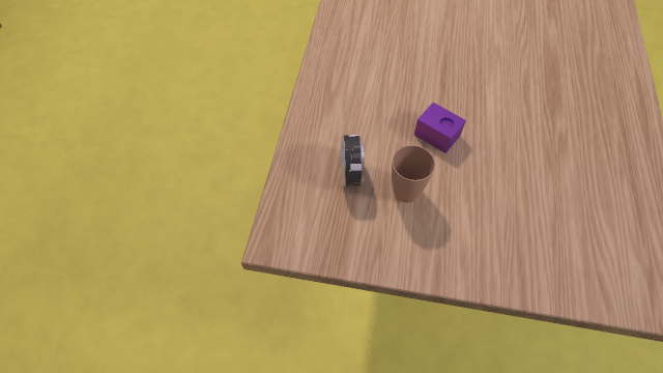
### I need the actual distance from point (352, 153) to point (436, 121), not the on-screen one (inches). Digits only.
7

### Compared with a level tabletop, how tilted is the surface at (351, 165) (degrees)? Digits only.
44

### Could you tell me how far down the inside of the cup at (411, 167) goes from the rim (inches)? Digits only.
3

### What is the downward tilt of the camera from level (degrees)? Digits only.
59

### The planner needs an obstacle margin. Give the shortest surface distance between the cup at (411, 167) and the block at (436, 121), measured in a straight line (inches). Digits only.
3

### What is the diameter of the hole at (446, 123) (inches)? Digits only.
1

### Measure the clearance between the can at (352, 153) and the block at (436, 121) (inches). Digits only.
4

